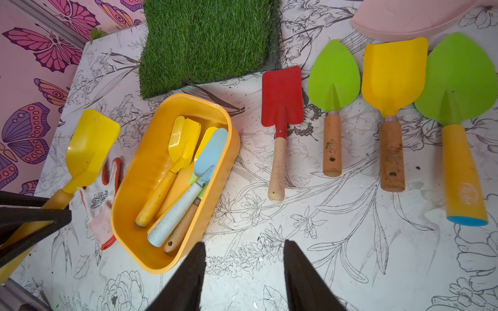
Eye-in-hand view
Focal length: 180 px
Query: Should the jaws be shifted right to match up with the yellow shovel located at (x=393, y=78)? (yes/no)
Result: yes
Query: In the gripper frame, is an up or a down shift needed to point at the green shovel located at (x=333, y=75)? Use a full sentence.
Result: In the gripper's own frame, the vertical direction toward the green shovel located at (x=333, y=75) is up.
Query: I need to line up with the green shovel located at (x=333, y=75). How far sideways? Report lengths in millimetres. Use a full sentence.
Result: Measured sideways from the fingers, the position of the green shovel located at (x=333, y=75) is 133mm right.
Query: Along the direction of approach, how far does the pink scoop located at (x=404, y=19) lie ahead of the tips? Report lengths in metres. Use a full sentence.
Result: The remaining forward travel before the fingers are even with the pink scoop located at (x=404, y=19) is 0.248m.
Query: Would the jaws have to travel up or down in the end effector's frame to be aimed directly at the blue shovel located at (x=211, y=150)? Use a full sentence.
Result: To aim directly at the blue shovel located at (x=211, y=150), the end effector must shift, in its own frame, down.
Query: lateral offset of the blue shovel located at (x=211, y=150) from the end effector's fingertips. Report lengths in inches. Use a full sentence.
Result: The lateral shift required before the jaws line up with the blue shovel located at (x=211, y=150) is 2.3in left.
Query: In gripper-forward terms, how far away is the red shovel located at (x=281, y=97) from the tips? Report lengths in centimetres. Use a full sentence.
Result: The fingertips would draw even with the red shovel located at (x=281, y=97) after a forward move of 23.3cm.
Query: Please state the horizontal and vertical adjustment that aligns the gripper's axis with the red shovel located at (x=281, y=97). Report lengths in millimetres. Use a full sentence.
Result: In the gripper frame, pointing the fingers straight at the red shovel located at (x=281, y=97) calls for a shift of 58mm right and 36mm up.
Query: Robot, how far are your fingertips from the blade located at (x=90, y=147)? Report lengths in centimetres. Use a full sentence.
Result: The blade located at (x=90, y=147) is located 21.5cm from the end effector's fingertips.
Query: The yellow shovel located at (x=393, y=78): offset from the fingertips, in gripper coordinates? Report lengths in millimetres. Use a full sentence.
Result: Measured from the fingertips in the gripper's own frame, the yellow shovel located at (x=393, y=78) lies 196mm right, 66mm up and 188mm forward.
